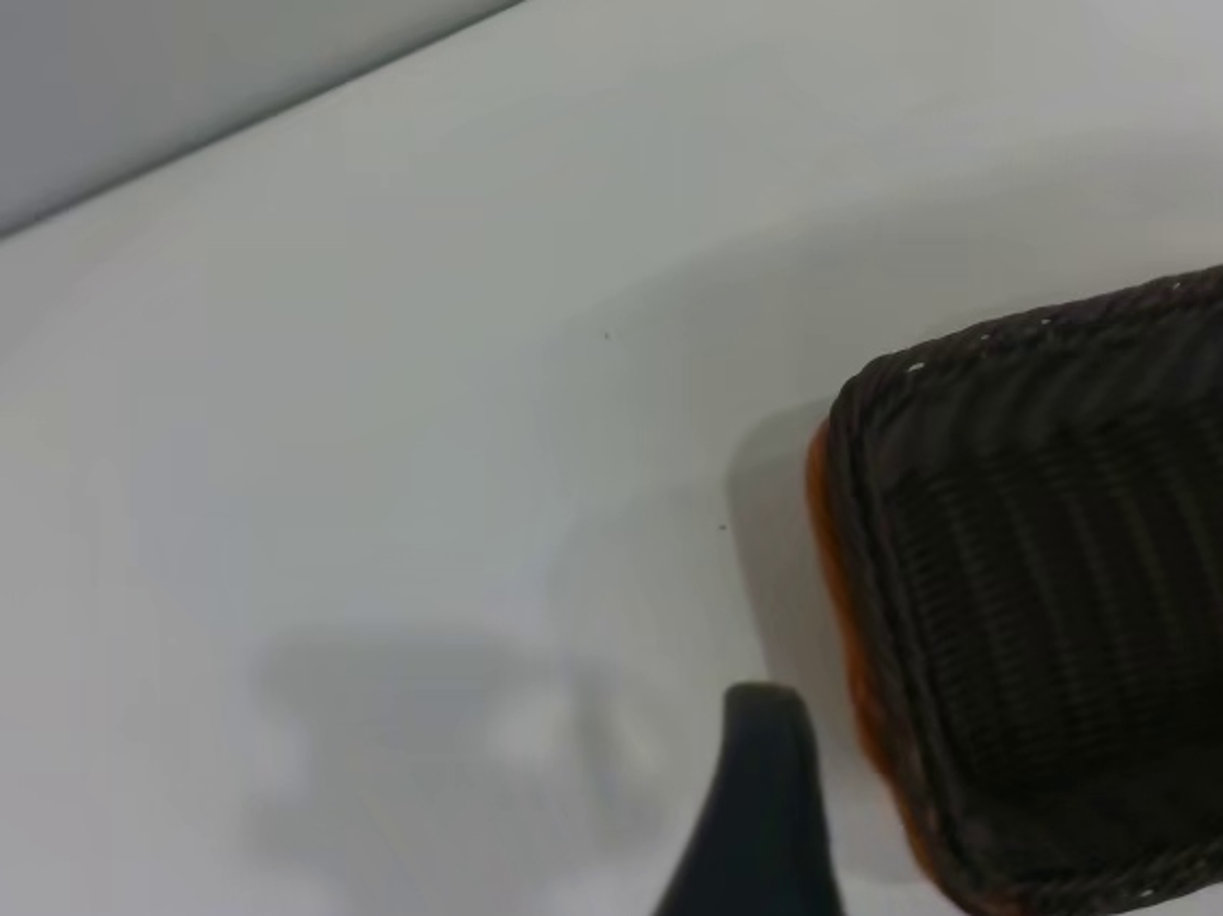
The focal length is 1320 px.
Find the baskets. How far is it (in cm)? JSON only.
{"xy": [1098, 616], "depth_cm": 53.3}
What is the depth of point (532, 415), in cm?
59.0
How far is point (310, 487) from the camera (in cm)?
57.4
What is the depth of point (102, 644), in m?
0.553
